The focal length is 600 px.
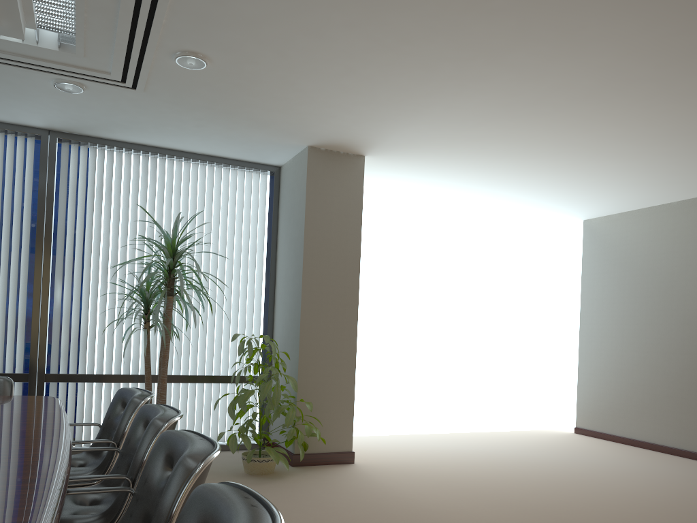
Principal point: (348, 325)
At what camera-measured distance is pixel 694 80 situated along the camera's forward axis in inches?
156

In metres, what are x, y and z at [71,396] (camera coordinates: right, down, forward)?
(-2.65, 0.68, 5.74)

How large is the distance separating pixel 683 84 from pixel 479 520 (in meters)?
3.28

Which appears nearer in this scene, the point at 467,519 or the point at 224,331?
the point at 467,519

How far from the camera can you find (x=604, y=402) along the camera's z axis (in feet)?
26.6

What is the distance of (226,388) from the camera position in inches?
250

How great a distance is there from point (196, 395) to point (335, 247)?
2140 millimetres

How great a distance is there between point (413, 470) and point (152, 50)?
13.5 ft

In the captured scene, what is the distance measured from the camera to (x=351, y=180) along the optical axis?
589cm

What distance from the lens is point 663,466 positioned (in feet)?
21.2

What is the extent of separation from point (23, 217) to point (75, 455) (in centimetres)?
287

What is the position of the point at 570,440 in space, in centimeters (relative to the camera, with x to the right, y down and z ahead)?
(293, 151, 790)

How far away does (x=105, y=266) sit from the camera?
586 centimetres

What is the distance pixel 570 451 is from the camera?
7.06 metres

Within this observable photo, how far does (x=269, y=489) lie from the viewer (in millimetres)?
4792

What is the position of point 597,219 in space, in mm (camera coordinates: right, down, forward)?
(3468, -1470, 8345)

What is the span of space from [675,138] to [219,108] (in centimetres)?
382

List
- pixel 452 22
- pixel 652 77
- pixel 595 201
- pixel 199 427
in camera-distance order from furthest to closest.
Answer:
1. pixel 595 201
2. pixel 199 427
3. pixel 652 77
4. pixel 452 22

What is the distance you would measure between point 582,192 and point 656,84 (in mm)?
3043

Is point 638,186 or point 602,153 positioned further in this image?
point 638,186

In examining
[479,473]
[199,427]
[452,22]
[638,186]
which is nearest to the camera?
[452,22]

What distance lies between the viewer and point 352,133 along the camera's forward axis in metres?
5.31

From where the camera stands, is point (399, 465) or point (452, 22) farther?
point (399, 465)
